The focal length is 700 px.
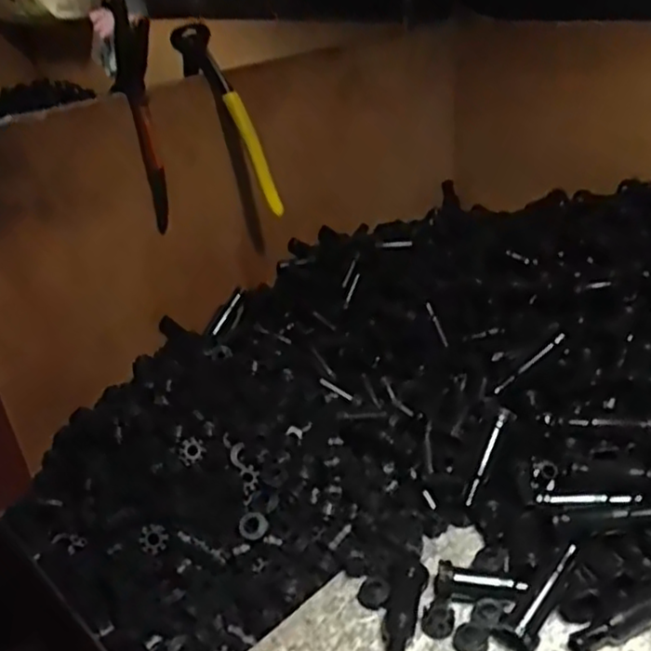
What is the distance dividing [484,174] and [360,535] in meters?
0.53

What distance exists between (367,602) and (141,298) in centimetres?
35.0

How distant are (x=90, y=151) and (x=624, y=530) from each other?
47.1cm

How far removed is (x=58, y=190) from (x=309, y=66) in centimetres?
26.6

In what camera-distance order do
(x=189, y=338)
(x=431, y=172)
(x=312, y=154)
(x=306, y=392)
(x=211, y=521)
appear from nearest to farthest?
(x=211, y=521) → (x=306, y=392) → (x=189, y=338) → (x=312, y=154) → (x=431, y=172)

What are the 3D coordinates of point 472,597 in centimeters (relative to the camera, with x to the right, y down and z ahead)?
(9.0, 16.6, 42.4)

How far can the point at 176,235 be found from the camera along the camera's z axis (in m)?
0.65

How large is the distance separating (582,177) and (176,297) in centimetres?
45.3

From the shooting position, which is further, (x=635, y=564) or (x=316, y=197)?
(x=316, y=197)

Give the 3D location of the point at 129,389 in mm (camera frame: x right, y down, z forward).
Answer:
(-165, 54, 585)

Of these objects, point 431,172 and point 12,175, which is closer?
point 12,175

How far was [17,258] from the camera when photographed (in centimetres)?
51.8

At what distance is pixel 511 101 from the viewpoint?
2.598ft

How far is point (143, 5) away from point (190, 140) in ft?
3.64

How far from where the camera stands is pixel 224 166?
2.152 feet

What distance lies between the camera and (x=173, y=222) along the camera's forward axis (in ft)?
2.09

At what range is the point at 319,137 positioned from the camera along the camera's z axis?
2.275 ft

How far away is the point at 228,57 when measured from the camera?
0.59 m

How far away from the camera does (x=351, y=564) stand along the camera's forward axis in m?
0.45

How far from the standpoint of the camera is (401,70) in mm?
743

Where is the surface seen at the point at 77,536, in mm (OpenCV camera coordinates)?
(-185, 158, 521)

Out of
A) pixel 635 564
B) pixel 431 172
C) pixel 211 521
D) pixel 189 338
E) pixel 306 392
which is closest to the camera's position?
pixel 635 564

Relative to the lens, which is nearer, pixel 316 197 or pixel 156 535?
pixel 156 535
